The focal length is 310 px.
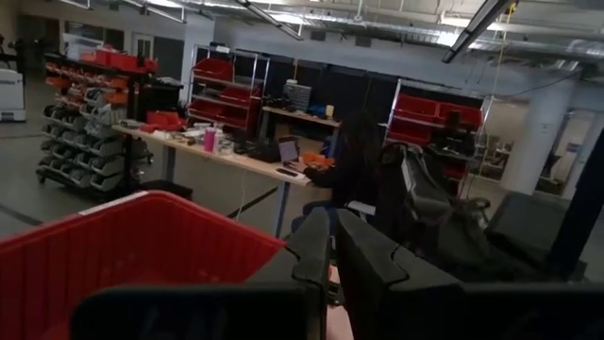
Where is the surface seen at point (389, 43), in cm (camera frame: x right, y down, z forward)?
(134.8, -203.4, 480.1)

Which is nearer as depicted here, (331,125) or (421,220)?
(421,220)

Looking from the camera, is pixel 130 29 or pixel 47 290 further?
pixel 130 29

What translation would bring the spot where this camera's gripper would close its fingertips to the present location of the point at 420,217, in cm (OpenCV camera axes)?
(16.4, 4.8, 34.7)

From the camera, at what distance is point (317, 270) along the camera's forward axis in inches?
2.49

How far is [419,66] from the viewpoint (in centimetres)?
475.5

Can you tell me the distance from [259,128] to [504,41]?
3.781 m

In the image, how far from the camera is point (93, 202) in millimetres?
2797

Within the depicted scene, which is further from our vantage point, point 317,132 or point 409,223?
point 317,132

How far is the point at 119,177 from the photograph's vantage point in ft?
9.509

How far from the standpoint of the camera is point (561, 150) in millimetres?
4578

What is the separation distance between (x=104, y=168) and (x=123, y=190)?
0.956 ft

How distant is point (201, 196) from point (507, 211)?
9.288ft

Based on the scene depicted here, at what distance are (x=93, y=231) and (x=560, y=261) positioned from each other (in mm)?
905

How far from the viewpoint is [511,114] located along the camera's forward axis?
4.628 meters

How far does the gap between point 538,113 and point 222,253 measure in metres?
5.475

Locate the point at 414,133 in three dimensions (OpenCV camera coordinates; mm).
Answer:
(1511, -533, 4155)

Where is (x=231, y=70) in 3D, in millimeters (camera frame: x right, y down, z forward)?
(-1173, -1662, 4947)

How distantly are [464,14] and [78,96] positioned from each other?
454.8 cm

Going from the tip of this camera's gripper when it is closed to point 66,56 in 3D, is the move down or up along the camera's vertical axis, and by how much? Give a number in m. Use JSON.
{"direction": "up", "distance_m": 1.055}

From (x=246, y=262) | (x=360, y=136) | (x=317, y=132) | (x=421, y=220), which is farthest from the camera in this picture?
(x=317, y=132)

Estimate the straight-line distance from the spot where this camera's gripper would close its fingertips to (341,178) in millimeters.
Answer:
1975

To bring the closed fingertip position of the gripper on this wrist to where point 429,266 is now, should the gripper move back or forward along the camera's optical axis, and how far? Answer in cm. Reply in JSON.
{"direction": "back", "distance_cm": 4.4}

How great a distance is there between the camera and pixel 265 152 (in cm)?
239.2

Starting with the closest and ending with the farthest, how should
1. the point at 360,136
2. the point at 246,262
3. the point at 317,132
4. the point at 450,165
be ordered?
the point at 246,262 → the point at 360,136 → the point at 450,165 → the point at 317,132

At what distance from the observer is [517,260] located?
6.044ft

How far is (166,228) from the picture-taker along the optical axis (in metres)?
0.690
